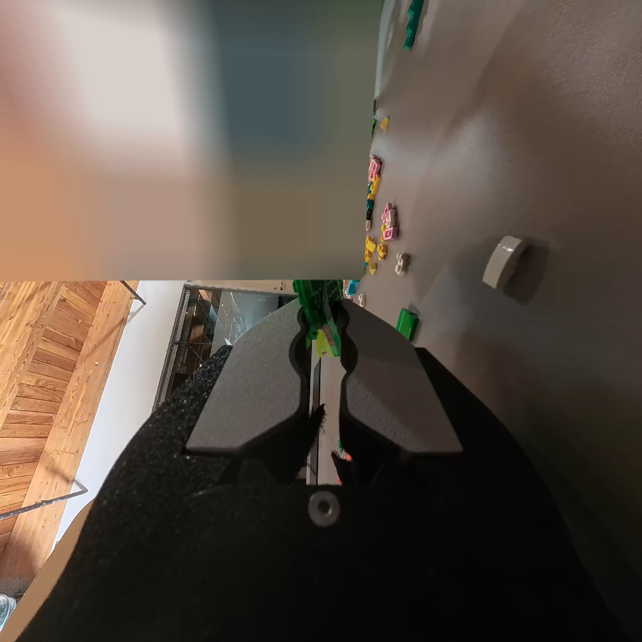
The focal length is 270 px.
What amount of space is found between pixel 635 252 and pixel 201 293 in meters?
4.801

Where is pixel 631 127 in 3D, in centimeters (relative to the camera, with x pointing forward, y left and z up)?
(6.2, -7.1, 4.4)

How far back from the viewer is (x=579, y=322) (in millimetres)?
69

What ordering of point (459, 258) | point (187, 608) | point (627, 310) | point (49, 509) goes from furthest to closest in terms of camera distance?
point (49, 509), point (459, 258), point (627, 310), point (187, 608)

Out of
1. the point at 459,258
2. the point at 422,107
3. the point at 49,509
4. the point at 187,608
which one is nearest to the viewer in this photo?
the point at 187,608

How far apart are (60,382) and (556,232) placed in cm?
462.2

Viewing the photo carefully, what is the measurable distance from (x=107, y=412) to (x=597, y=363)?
14.793 ft

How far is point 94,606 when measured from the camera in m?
0.039

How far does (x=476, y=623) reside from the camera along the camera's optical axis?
0.038m

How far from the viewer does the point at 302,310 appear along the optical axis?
0.116 meters

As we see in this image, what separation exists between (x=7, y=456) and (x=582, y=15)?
4.405 metres

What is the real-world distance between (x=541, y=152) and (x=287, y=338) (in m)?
0.101

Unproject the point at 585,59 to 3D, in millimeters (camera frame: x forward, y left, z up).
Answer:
(73, -72, 71)

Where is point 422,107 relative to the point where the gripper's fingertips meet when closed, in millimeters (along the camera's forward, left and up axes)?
(27, -64, 126)

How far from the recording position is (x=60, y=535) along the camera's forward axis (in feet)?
9.494

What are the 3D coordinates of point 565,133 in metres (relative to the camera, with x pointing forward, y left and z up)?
(0.077, -0.070, 0.053)

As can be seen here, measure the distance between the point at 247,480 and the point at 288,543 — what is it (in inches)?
0.62

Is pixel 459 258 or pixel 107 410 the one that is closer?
pixel 459 258

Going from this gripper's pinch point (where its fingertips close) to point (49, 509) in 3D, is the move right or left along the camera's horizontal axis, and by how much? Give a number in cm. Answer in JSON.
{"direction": "left", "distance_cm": 295.7}

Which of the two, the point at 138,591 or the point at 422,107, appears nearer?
the point at 138,591

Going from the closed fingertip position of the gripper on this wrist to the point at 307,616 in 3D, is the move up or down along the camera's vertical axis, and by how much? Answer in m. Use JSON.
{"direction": "down", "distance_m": 0.051}

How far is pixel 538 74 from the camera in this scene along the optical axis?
8.7 centimetres

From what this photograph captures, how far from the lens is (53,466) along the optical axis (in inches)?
120.96

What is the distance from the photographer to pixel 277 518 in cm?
4.8

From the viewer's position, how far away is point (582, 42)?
0.074 m

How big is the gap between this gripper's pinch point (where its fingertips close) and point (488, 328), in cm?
7.7

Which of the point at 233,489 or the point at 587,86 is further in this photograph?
the point at 587,86
